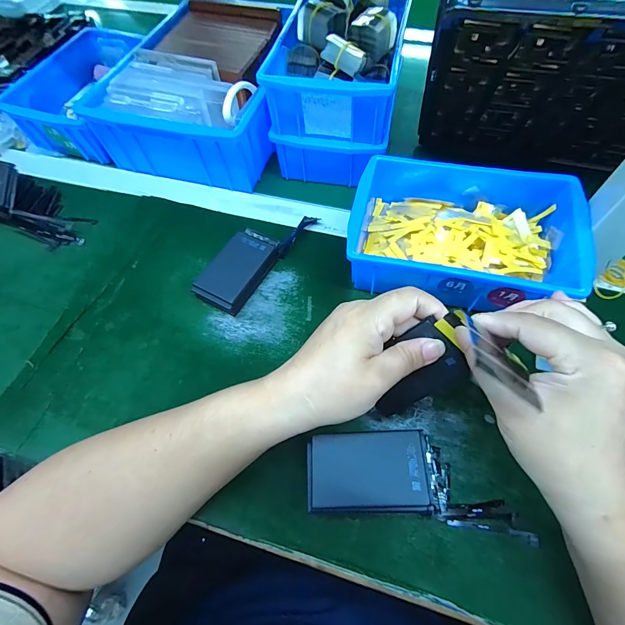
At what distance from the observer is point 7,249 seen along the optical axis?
409 millimetres

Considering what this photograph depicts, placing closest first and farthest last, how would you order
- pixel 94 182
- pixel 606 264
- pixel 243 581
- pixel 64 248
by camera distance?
1. pixel 606 264
2. pixel 243 581
3. pixel 64 248
4. pixel 94 182

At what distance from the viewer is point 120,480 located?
0.203m

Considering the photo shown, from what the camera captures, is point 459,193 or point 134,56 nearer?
point 459,193

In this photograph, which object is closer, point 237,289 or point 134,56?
point 237,289

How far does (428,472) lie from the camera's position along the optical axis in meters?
0.224

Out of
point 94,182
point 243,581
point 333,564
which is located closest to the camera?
point 333,564

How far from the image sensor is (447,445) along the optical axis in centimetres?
27.1

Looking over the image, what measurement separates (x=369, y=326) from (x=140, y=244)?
311 millimetres

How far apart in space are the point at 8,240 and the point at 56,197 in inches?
2.94

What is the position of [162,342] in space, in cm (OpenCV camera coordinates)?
(-14.4, 2.9, 33.1)

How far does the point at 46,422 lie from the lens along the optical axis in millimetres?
300

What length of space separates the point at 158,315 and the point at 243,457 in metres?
0.195

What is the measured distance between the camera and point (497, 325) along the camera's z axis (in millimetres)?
191

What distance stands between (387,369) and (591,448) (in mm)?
101

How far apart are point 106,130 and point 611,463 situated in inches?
21.30

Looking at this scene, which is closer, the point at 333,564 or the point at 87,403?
the point at 333,564

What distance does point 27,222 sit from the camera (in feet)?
1.324

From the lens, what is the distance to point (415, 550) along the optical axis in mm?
237

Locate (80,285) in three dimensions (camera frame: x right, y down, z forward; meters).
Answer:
(-0.246, -0.028, 0.371)

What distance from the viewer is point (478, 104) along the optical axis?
13.37 inches

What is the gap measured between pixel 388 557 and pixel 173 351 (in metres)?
0.247

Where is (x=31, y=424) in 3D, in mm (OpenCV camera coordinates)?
(-241, 97, 298)
